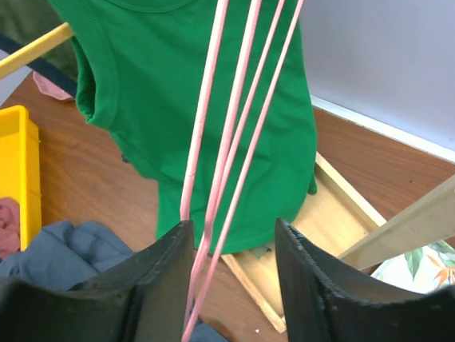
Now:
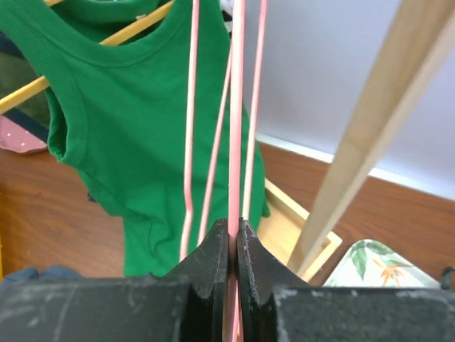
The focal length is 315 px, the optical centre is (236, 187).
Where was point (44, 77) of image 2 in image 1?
[67, 23]
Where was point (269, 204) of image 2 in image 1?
[317, 180]
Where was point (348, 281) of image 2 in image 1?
[396, 279]
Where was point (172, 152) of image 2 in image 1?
[213, 117]
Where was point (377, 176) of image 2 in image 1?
[449, 159]
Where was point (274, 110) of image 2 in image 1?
[336, 71]
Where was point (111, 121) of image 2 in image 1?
[146, 79]
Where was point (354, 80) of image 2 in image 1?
[447, 40]
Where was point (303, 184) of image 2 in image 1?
[358, 161]
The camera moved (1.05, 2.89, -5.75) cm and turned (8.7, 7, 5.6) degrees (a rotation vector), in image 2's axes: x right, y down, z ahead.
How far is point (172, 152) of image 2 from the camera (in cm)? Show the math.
Same point in image 1: (213, 117)
Lens distortion: small
Without the rotation = (213, 117) rotated by (-8.7, -7, -5.6) degrees = (170, 170)
Disparity in y = 170 - 152 = 18 px
Pixels from centre = 170 - 187 = -17 px
Depth = (focal length * move down - pixels from centre * move ahead) / disparity = (315 * 2.89 - (-17) * (-5.75)) / 18 = (910.35 - 97.75) / 18 = 812.6 / 18 = 45.1 cm
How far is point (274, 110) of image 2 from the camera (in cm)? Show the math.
Same point in image 1: (336, 71)
Lens distortion: small
Without the rotation = (336, 71) rotated by (-8.7, -7, -5.6) degrees = (283, 119)
Disparity in x = 283 - 274 = 9 px, too small to triangulate
Estimated depth ~ 67.4 cm
